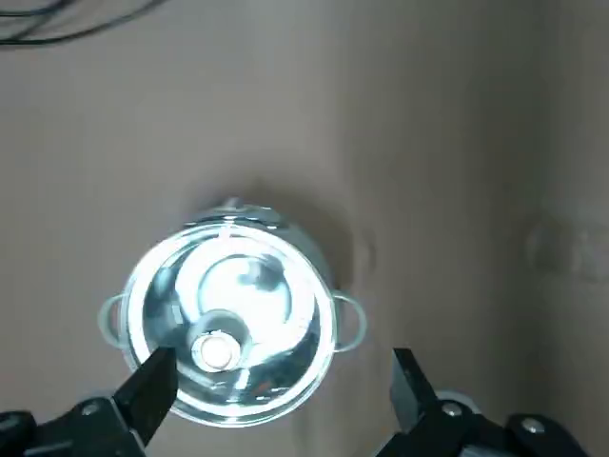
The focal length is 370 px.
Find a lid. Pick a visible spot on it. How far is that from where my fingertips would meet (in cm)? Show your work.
Where the fingertips would meet: at (286, 353), depth ≈ 15.6 cm
Lid: at (223, 292), depth ≈ 49.3 cm
Forward = object depth − fingertip depth = 49.3 − 15.6 = 33.7 cm
Right of the fingertips ≈ -10.2 cm
Down from the fingertips ≈ 2.8 cm
Straight-line distance = √(forward² + right² + down²) = √(33.7² + (-10.2)² + 2.8²) = 35.3 cm
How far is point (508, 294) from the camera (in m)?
0.544
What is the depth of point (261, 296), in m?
0.493
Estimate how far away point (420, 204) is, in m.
0.527
